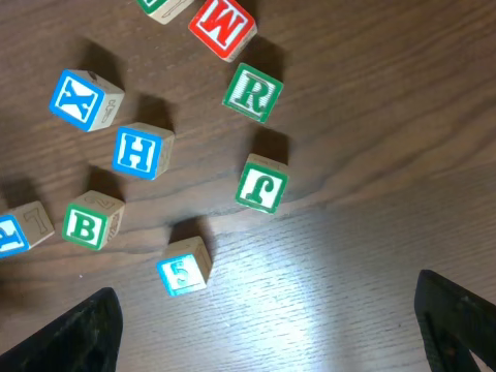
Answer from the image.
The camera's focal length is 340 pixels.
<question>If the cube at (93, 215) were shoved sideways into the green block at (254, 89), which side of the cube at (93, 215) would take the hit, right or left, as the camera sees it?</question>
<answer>right</answer>
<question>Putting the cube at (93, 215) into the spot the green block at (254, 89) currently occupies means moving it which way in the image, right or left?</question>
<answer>right</answer>
